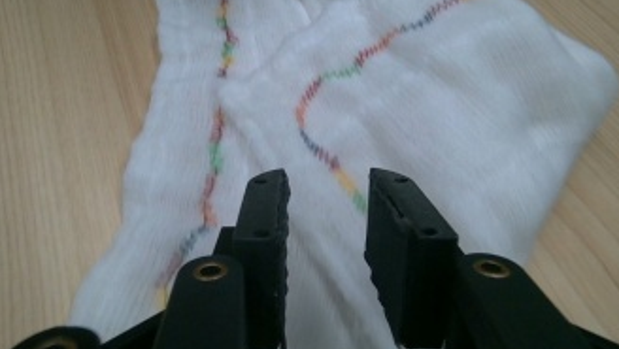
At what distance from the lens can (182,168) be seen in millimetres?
154

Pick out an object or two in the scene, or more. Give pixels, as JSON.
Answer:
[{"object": "cloth", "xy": [421, 89]}]

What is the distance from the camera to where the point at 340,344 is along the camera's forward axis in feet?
0.384

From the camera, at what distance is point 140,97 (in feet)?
0.550

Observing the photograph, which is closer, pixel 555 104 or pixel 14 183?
pixel 14 183

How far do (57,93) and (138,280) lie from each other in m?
0.092

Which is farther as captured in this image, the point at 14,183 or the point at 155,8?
the point at 155,8

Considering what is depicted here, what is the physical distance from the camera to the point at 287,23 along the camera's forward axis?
0.198 metres

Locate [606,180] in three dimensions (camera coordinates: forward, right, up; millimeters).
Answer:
(176, 124, -2)

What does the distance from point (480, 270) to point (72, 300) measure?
0.121 m

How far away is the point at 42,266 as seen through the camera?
130mm

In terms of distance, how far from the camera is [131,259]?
13.4 cm

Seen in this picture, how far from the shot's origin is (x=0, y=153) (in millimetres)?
147

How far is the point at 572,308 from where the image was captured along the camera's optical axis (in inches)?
5.76

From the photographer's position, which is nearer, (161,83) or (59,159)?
(59,159)

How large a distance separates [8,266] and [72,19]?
117 mm

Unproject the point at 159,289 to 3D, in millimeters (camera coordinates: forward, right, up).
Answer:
(118, -44, -34)

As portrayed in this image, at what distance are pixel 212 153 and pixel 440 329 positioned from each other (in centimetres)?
10.9
